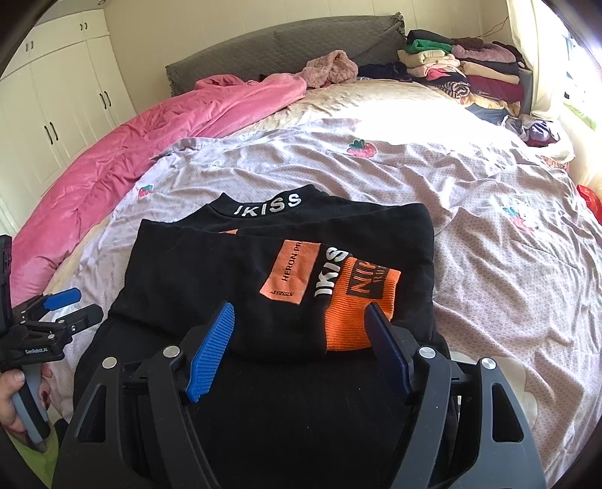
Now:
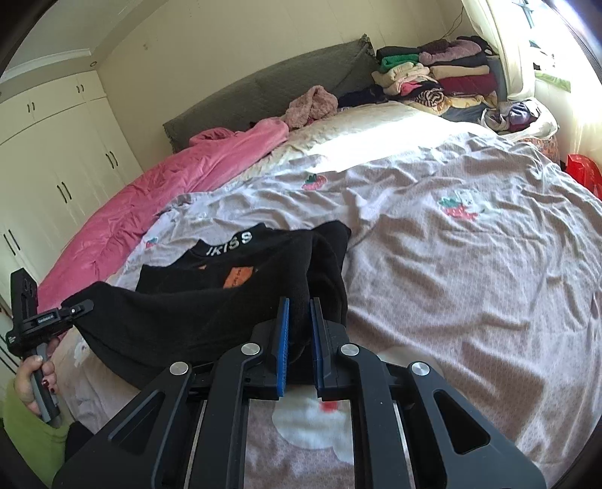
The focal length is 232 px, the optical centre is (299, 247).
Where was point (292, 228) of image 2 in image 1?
[353, 198]
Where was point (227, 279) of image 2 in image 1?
[279, 255]
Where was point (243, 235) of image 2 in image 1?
[291, 197]
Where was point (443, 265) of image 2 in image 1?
[521, 277]
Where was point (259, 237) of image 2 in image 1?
[312, 203]
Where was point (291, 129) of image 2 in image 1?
[307, 87]
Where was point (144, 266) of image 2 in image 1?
[144, 221]
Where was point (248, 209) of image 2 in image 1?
[281, 164]
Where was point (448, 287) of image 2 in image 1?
[528, 301]
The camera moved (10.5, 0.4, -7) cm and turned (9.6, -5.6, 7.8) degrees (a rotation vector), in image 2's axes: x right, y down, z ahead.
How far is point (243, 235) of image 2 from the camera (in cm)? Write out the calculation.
Same point in image 1: (291, 197)
Lens distortion: small
Without the rotation = (291, 197) rotated by (-9.6, 5.6, -7.8) degrees = (310, 237)
Parallax in x = 310 - 243 = 67 px
Pixels from centre = 310 - 299 = 11 px
Depth = (focal length * move right - pixels from centre * move ahead) / parallax = (232 * 10.5 - 11 * (-7)) / 67 = (2436 - (-77)) / 67 = 2513 / 67 = 37.5 cm
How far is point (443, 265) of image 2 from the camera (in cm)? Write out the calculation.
Same point in image 1: (521, 277)
Lens distortion: too large to triangulate
Depth: about 19.5 cm
